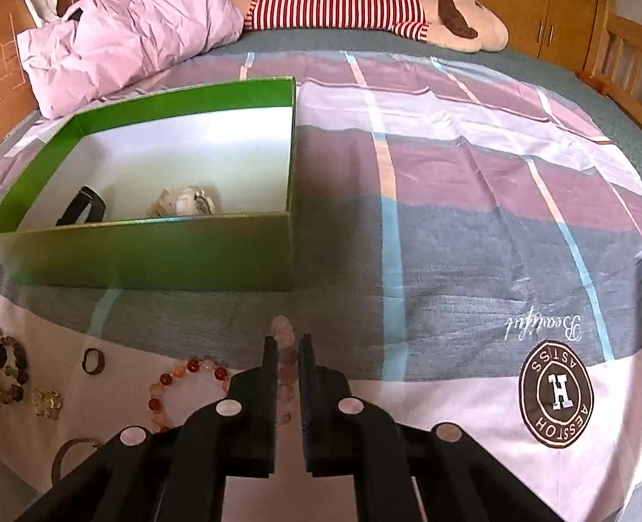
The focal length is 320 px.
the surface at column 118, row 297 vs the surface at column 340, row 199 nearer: the surface at column 118, row 297
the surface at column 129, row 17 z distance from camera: 0.43 meters
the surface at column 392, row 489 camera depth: 0.05 meters
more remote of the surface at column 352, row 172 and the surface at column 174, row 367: the surface at column 352, row 172
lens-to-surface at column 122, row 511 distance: 0.03 meters
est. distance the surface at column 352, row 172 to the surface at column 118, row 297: 0.23 meters
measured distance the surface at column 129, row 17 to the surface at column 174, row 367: 0.71 meters
